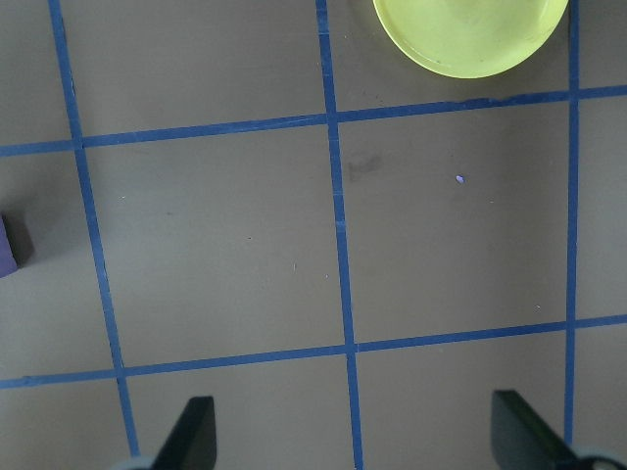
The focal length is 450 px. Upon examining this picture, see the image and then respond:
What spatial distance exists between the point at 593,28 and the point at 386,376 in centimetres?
40.1

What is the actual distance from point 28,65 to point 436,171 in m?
0.396

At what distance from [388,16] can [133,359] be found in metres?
0.424

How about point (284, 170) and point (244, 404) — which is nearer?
point (284, 170)

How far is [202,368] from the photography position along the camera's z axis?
0.479 m

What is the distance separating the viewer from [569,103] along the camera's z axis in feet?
1.442

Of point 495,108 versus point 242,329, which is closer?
point 495,108

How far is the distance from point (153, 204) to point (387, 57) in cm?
26.5

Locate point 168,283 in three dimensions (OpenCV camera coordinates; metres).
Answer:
(-0.151, 0.050, 0.460)

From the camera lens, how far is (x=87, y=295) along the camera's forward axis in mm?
459

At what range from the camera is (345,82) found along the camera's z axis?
16.84 inches

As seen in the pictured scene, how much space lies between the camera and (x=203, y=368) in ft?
1.573

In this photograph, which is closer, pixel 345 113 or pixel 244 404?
pixel 345 113

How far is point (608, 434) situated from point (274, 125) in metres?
0.508

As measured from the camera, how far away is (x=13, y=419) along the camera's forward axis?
483 mm

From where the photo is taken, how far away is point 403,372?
48.9 cm

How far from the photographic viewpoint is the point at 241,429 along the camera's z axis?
1.625 feet

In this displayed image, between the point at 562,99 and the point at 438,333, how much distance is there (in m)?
0.264

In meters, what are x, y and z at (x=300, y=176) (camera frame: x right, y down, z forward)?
(-0.017, -0.056, 0.444)

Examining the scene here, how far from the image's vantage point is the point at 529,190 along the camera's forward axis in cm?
45.5

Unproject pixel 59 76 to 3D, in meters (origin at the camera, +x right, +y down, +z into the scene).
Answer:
(-0.239, -0.146, 0.417)
